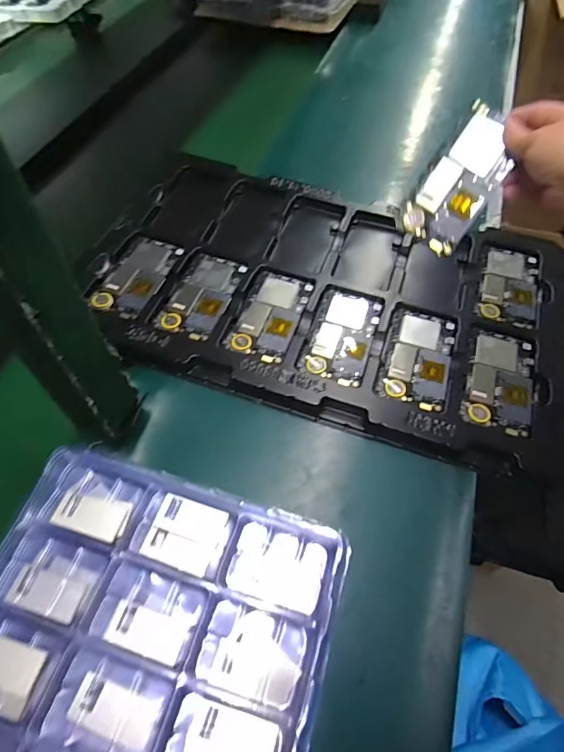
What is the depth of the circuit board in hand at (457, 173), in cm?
41.2
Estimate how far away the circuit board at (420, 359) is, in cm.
46.9
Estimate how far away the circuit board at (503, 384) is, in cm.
45.7
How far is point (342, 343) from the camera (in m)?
0.479
